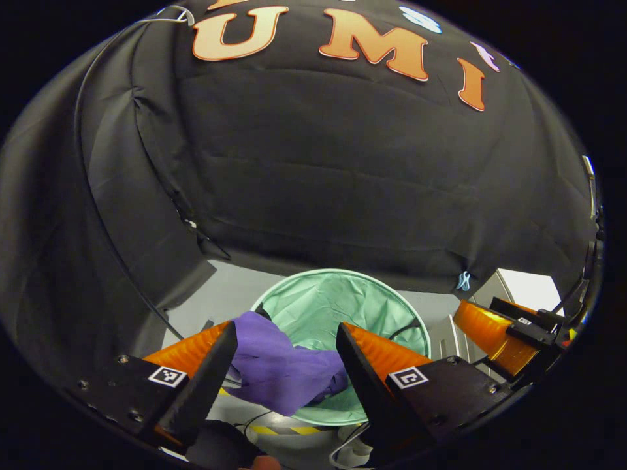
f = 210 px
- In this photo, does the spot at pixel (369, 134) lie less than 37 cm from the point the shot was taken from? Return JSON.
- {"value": false}
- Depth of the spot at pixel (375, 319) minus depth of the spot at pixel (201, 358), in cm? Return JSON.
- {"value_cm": 42.1}
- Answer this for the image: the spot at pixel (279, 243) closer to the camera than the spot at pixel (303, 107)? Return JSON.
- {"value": false}
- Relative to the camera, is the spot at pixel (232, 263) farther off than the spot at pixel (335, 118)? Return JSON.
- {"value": true}
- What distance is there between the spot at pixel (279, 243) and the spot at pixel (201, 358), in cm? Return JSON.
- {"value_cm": 79.6}
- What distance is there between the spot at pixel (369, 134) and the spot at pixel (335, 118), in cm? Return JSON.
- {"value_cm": 11.4}
